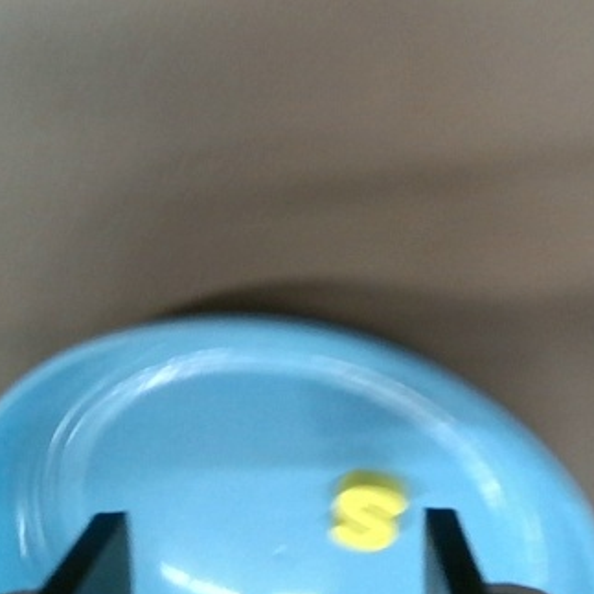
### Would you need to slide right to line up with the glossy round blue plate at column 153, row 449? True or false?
False

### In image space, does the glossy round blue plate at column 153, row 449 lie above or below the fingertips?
Above

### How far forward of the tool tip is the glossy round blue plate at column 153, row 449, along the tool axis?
~51 mm

